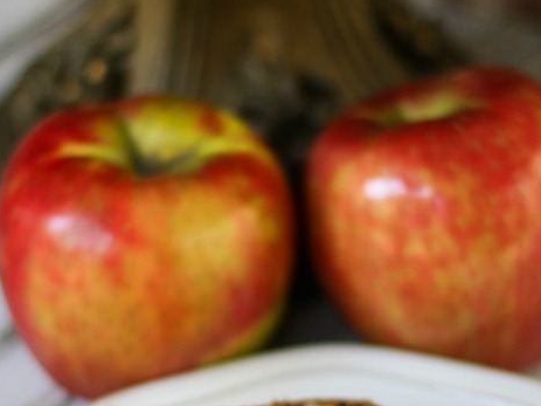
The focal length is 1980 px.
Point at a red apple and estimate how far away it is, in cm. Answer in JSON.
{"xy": [143, 240], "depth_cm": 52.9}
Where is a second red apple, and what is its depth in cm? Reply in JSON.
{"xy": [455, 218], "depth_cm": 53.3}
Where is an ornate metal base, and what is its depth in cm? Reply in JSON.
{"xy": [227, 36], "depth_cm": 61.9}
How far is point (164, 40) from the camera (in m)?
0.62
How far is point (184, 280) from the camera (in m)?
0.54
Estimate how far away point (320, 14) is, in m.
0.62
